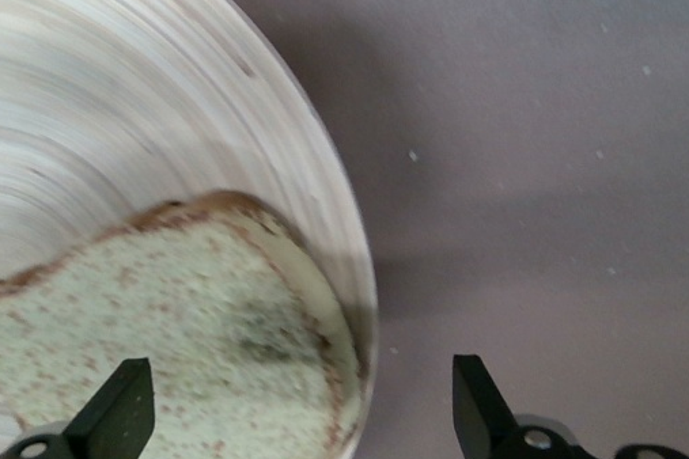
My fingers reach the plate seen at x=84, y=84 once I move 8.4 cm to the left, 9.0 cm up and 4.4 cm forward.
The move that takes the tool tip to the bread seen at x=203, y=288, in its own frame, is 3.7 cm to the left, 1.7 cm up and 2.5 cm forward.
